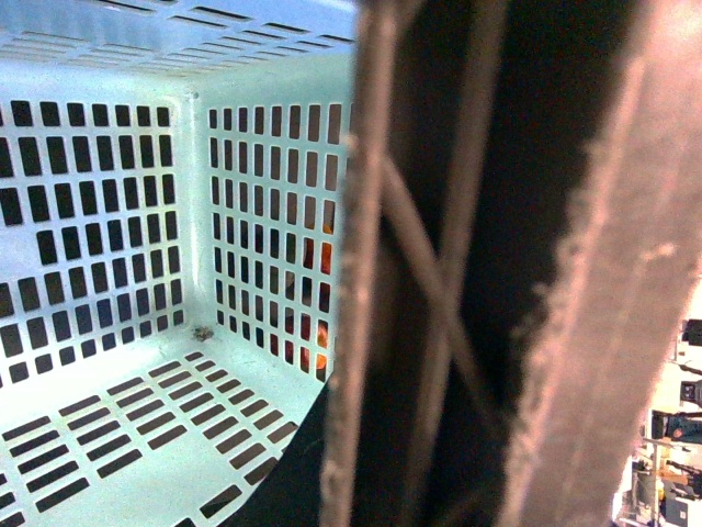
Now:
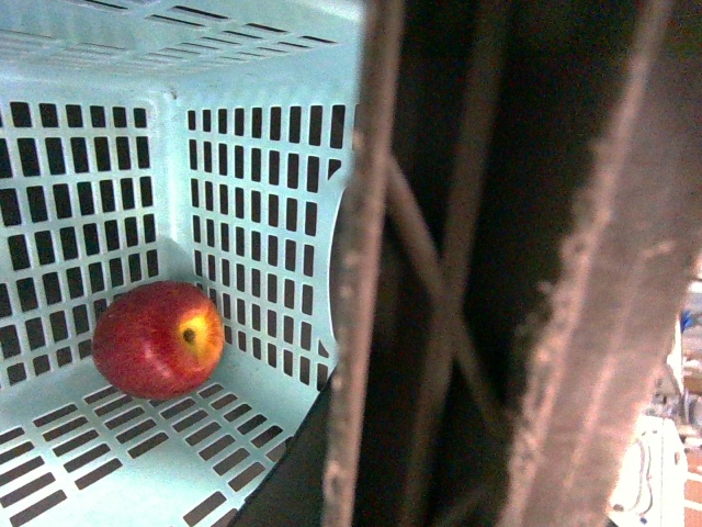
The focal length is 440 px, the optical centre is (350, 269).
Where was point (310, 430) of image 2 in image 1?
on the gripper
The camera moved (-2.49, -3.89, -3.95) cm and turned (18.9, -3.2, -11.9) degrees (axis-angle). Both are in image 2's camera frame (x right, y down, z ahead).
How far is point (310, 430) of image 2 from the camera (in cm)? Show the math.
Match in image 1: it moves with the camera, so can't triangulate
Depth ≈ 8.1 cm
